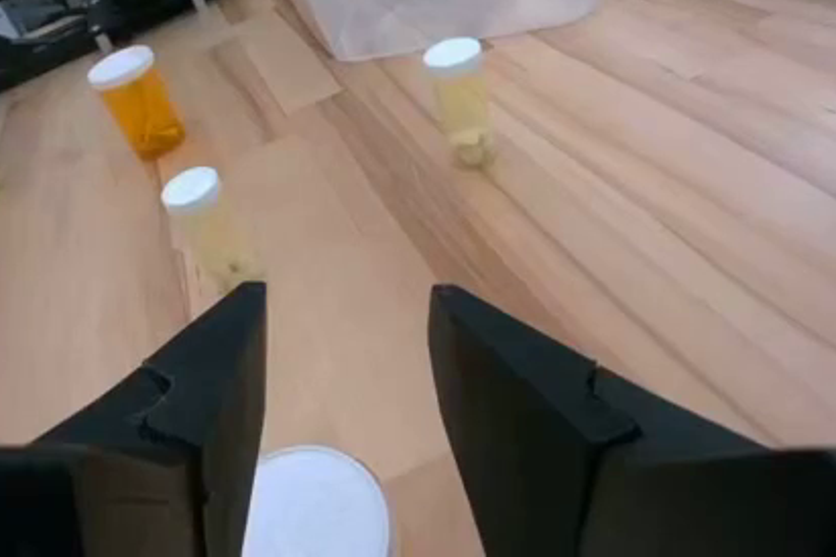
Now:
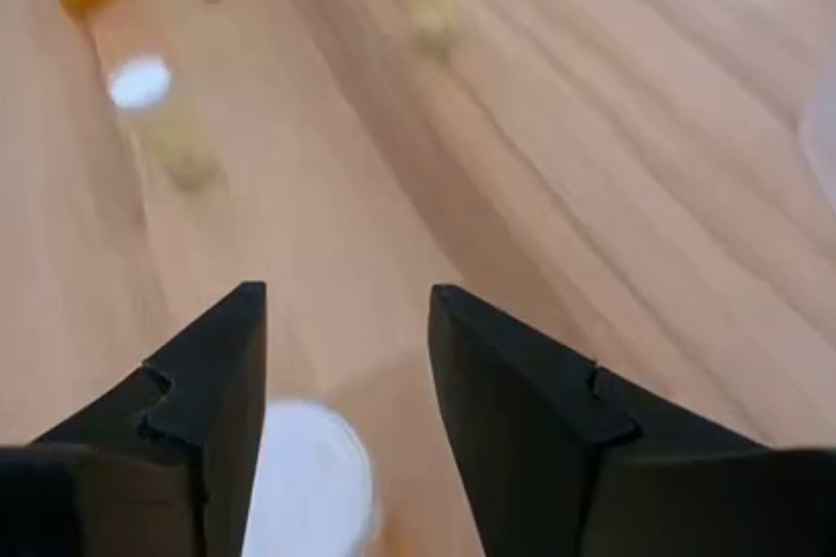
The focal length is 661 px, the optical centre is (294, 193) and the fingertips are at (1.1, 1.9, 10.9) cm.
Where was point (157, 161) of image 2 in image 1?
[205, 268]
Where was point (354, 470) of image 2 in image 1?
[371, 510]
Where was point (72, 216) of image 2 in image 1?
[122, 325]
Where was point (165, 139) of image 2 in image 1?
[213, 247]
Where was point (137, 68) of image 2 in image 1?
[186, 174]
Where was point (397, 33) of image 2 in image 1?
[437, 152]
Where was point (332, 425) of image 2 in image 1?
[349, 464]
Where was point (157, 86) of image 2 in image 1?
[203, 189]
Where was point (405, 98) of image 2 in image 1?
[446, 206]
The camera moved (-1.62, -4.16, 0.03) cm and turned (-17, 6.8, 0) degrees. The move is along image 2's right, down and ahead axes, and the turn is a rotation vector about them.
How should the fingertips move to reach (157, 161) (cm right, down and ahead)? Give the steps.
Match in image 1: (205, 268)
Lens distortion: small
With the camera's turn undone = (205, 268) rotated by (17, -6.8, 0) degrees = (121, 69)
Shift in y = 69 - 161 = -92 px
Pixels from centre = 69 - 193 = -124 px
Depth = (focal length · move down - pixels from centre · move ahead) / shift = (661 · (-4.16) - (-124) · 0.03) / (-92) = (-2749.76 - (-3.72)) / (-92) = -2746.04 / (-92) = 29.8 cm
Right of the camera = (x - centre x) · depth / focal length = (157 - 294) · 29.8 / 661 = -6.2 cm
Down from the camera = (y - centre y) · depth / focal length = (161 - 193) · 29.8 / 661 = -1.4 cm
From the fingertips = (right, down, depth) - fingertips = (-6.2, -1.4, 29.8) - (1.1, 1.9, 10.9) = (-7.3, -3.3, 18.9) cm
Is that point where the fingertips would close? no
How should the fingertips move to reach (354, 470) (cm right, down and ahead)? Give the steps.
Match in image 1: (371, 510)
Lens distortion: small
With the camera's turn undone = (371, 510) rotated by (17, -6.8, 0) degrees = (288, 292)
Shift in y = 292 - 470 = -178 px
Pixels from centre = 292 - 193 = 99 px
Depth = (focal length · move down - pixels from centre · move ahead) / shift = (661 · (-4.16) - 99 · 0.03) / (-178) = (-2749.76 - 2.97) / (-178) = -2752.73 / (-178) = 15.5 cm
Right of the camera = (x - centre x) · depth / focal length = (354 - 294) · 15.5 / 661 = 1.4 cm
Down from the camera = (y - centre y) · depth / focal length = (470 - 193) · 15.5 / 661 = 6.5 cm
From the fingertips = (right, down, depth) - fingertips = (1.4, 6.5, 15.5) - (1.1, 1.9, 10.9) = (0.3, 4.6, 4.6) cm
Is that point where the fingertips would close? no
